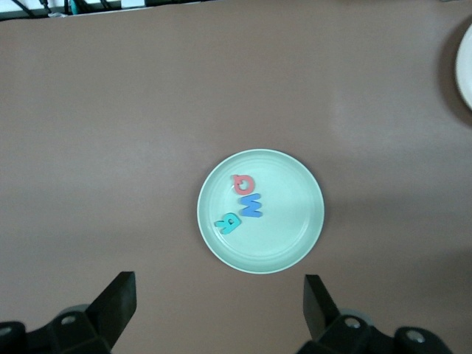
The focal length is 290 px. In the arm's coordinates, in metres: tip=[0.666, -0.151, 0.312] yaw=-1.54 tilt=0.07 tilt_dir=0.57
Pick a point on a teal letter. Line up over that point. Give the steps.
Teal letter: at (230, 221)
Spot straight below the gripper: (239, 212)
Gap right in the picture ≈ -0.014 m
Gap up in the picture ≈ -0.015 m
Picture right, in the arm's axes = (cos(yaw), sin(yaw)) = (cos(-1.54), sin(-1.54)) = (0.031, -1.000)
Picture up, in the arm's axes = (-sin(yaw), cos(yaw)) = (1.000, 0.031)
Move = gap right * picture right + gap up * picture up = -0.014 * (0.031, -1.000) + (-0.015) * (1.000, 0.031) = (-0.015, 0.014) m
Goal = tip + move = (0.666, -0.151) + (-0.015, 0.014) = (0.651, -0.137) m
Length of the move = sqrt((-0.015)^2 + 0.014^2) = 0.021 m
Already lined up (within 0.02 m)? 0.021 >= 0.02, so no
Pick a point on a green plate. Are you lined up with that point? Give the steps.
Green plate: at (264, 243)
Spot straight below the gripper: (239, 212)
Gap right in the picture ≈ 0.040 m
Gap up in the picture ≈ -0.053 m
Picture right, in the arm's axes = (cos(yaw), sin(yaw)) = (cos(-1.54), sin(-1.54)) = (0.031, -1.000)
Picture up, in the arm's axes = (-sin(yaw), cos(yaw)) = (1.000, 0.031)
Move = gap right * picture right + gap up * picture up = 0.040 * (0.031, -1.000) + (-0.053) * (1.000, 0.031) = (-0.052, -0.042) m
Goal = tip + move = (0.666, -0.151) + (-0.052, -0.042) = (0.614, -0.193) m
Length of the move = sqrt((-0.052)^2 + (-0.042)^2) = 0.067 m
Lined up (within 0.02 m)? 0.067 >= 0.02, so no
